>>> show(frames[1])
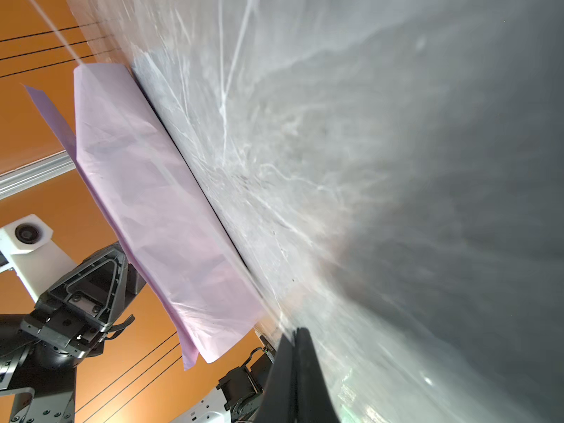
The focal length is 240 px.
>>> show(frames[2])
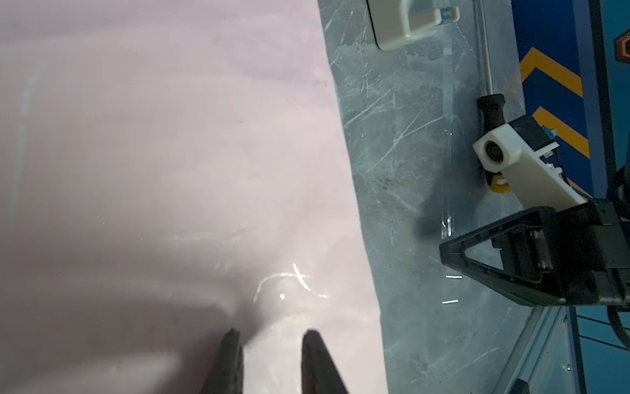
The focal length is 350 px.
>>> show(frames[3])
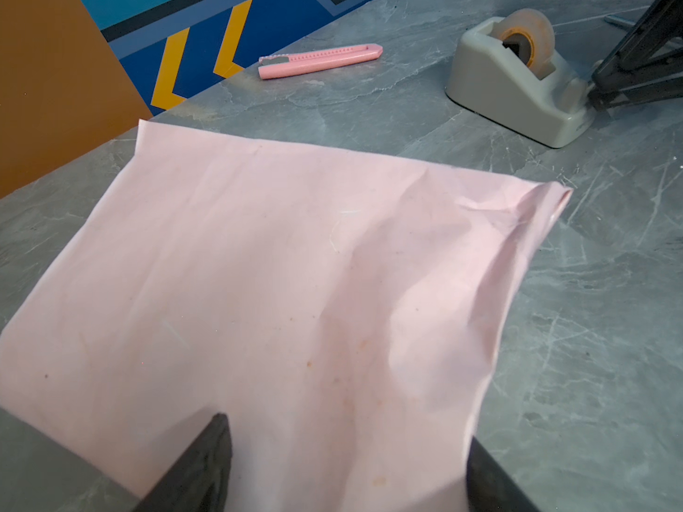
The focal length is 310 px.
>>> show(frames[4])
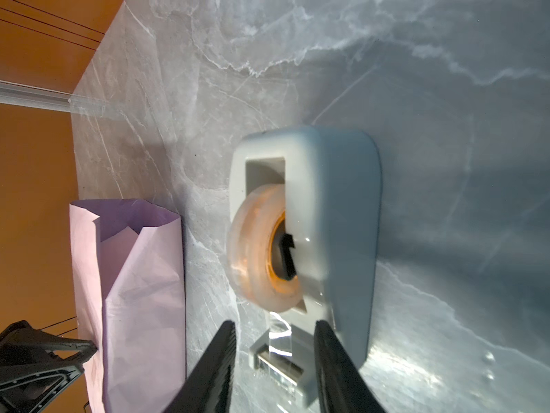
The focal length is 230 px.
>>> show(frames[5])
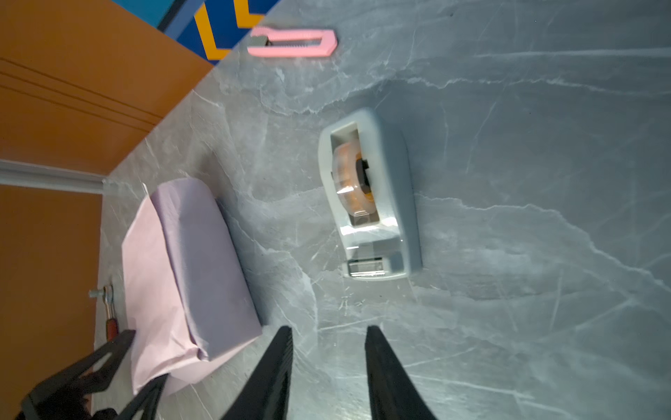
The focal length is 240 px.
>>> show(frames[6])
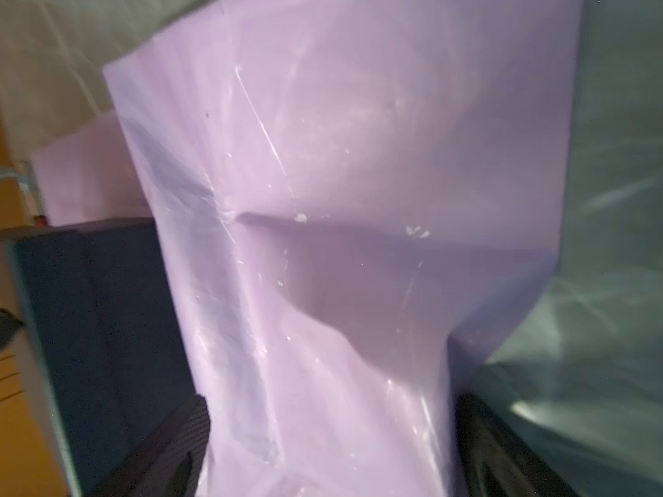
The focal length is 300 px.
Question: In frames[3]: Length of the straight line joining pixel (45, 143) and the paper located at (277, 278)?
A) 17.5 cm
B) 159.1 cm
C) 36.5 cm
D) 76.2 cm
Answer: C

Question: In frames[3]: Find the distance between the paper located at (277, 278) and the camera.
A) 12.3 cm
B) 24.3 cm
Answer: A

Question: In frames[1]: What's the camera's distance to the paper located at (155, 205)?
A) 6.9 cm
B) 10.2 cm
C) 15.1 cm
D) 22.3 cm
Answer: D

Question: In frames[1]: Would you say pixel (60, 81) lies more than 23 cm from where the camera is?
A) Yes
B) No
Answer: A

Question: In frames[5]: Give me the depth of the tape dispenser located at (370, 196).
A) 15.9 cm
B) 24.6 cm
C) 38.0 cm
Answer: A

